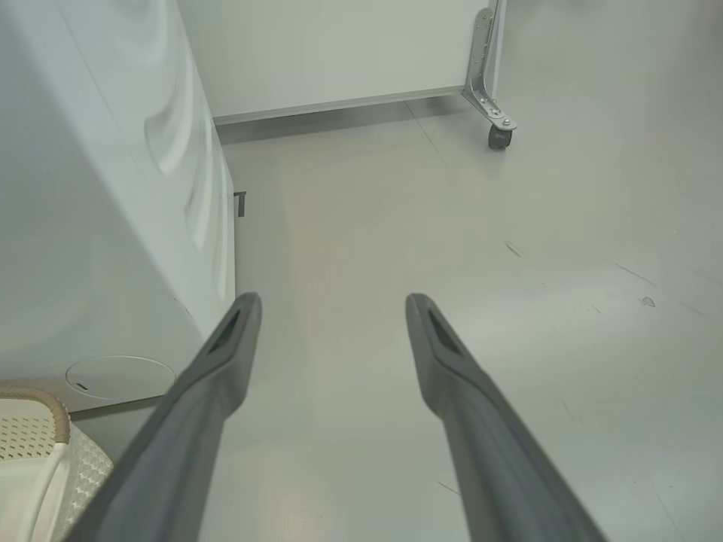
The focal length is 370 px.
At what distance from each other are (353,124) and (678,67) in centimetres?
93.8

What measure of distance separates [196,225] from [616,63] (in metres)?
1.25

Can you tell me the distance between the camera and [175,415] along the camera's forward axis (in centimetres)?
6.2

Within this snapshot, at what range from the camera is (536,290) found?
0.55m

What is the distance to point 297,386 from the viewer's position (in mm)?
442

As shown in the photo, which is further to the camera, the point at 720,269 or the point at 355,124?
the point at 355,124

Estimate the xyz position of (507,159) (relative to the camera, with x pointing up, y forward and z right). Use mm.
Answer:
(222, 774, 288)

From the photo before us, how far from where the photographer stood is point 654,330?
0.51 meters

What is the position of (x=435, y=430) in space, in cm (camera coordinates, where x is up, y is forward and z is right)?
(-17.2, 41.1, 7.8)

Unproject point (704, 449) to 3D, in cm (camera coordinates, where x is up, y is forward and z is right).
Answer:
(-18.3, 40.6, 35.2)

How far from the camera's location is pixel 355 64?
2.483 ft

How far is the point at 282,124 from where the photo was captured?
880 mm

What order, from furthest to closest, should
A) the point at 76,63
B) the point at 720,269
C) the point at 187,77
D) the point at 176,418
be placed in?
the point at 720,269 → the point at 187,77 → the point at 76,63 → the point at 176,418

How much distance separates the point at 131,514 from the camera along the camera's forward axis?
0.05 meters

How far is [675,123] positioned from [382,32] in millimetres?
674

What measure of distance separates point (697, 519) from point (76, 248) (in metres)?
0.57

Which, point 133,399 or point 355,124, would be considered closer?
point 133,399

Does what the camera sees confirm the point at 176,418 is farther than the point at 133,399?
No

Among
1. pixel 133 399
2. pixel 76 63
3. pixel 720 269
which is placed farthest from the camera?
pixel 720 269

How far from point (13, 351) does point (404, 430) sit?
0.38 meters

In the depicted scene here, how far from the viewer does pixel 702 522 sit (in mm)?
357

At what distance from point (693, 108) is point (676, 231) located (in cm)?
50.0

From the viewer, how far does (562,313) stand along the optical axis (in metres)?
0.52
